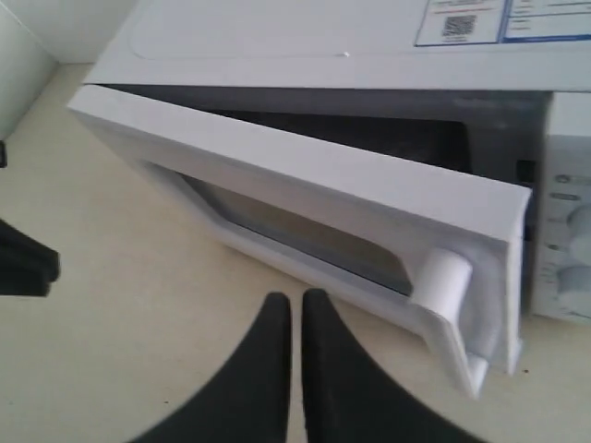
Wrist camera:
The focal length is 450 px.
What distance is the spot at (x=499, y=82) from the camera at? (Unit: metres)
Looks like 0.236 metres.
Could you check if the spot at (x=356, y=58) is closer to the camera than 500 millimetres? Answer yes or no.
Yes.
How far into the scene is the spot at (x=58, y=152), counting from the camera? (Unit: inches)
The depth is 33.5 inches.
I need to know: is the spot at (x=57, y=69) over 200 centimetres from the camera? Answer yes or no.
No.
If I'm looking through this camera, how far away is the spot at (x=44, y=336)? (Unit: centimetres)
Roughly 61.7 centimetres from the viewpoint.
